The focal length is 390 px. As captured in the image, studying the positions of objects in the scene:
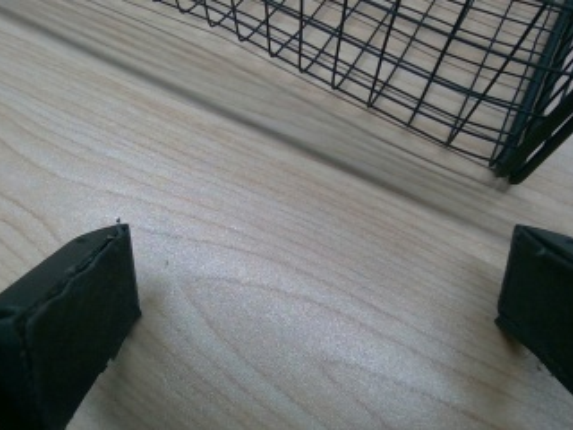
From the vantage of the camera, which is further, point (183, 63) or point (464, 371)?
point (183, 63)

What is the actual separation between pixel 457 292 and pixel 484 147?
4.8 cm

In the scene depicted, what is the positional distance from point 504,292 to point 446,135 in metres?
0.053

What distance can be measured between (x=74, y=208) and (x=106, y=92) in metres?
0.044

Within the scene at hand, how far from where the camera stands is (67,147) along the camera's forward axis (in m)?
0.119

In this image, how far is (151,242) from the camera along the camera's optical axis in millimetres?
105

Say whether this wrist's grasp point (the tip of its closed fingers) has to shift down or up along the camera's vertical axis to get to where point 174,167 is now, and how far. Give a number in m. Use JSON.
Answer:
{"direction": "up", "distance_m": 0.023}

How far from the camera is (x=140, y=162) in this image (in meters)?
0.117

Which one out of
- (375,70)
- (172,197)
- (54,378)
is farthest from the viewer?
(375,70)

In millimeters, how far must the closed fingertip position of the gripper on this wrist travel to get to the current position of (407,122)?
49

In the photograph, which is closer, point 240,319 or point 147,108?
point 240,319

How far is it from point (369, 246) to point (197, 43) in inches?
3.78

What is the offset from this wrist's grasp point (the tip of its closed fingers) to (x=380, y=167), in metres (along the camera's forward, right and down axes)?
(0.004, 0.020, -0.023)

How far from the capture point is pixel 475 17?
146 millimetres

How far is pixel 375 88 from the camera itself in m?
0.130

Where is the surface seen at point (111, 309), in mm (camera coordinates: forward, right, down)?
(76, -34, 18)

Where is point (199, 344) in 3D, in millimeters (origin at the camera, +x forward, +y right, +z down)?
(93, -21, 31)

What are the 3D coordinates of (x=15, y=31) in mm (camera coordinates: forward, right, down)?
(143, -102, -69)

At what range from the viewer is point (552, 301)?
0.072 m

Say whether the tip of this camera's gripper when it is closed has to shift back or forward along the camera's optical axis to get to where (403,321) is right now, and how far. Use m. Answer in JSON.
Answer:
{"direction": "back", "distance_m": 0.017}

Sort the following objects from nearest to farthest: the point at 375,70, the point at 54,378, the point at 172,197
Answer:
the point at 54,378 → the point at 172,197 → the point at 375,70

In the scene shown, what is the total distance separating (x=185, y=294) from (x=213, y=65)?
8.1 centimetres

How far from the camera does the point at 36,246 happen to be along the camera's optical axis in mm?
104

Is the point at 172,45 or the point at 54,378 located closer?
the point at 54,378

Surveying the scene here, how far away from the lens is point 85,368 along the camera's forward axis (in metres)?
0.068

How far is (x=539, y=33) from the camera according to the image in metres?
0.139

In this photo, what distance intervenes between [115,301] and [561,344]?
0.277 feet
